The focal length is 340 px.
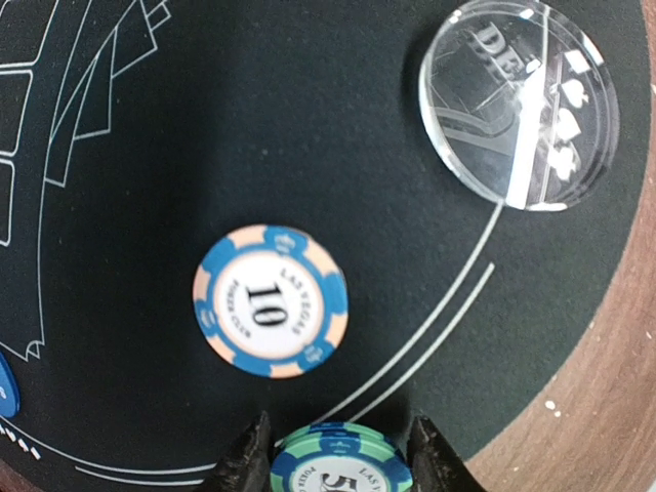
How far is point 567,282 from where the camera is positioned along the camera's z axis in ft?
0.30

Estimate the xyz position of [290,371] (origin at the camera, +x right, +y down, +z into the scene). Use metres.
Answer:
(-0.012, 0.030, 0.087)

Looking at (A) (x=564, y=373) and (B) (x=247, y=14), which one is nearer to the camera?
(B) (x=247, y=14)

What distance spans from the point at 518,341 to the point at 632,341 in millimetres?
58

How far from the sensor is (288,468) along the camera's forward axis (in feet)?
0.25

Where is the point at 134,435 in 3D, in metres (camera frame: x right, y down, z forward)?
(-0.079, 0.070, 0.107)

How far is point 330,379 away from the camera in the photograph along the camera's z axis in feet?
0.32

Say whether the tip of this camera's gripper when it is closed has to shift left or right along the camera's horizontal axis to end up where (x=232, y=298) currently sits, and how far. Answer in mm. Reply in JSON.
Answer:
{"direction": "left", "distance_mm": 27}

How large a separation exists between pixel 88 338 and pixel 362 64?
0.13 m

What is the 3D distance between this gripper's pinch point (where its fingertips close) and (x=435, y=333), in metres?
0.04

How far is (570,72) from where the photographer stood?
0.244ft

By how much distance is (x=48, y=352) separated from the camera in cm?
10.2

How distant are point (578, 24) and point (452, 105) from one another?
6.0 centimetres

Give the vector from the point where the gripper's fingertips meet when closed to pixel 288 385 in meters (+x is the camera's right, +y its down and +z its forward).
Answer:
(-0.016, -0.014, 0.006)

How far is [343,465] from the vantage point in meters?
0.07

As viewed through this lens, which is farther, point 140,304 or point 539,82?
point 140,304

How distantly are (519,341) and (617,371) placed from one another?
0.185ft

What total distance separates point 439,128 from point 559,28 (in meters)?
0.06

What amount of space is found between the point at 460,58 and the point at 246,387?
0.11 meters

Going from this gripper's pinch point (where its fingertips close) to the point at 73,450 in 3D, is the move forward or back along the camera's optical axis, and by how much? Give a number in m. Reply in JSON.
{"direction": "forward", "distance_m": 0.019}

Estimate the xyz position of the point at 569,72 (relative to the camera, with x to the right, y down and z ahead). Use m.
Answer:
(0.067, -0.053, 0.074)

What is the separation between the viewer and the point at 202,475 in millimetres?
109

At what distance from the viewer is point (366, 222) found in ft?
0.29

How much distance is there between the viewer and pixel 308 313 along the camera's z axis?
83 millimetres
